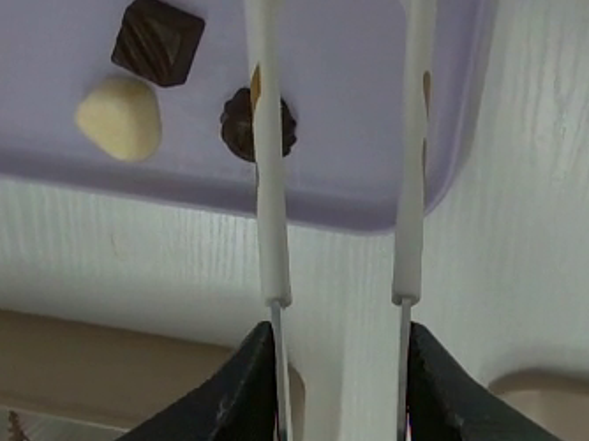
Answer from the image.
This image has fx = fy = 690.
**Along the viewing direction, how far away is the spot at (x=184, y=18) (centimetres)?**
around 25.3 centimetres

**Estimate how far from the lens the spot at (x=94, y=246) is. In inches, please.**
around 12.5 inches

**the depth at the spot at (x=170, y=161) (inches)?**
around 11.3 inches

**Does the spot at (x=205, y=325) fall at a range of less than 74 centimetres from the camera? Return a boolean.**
true

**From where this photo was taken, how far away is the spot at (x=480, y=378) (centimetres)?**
around 30.5 centimetres

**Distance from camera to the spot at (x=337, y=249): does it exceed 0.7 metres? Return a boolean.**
false

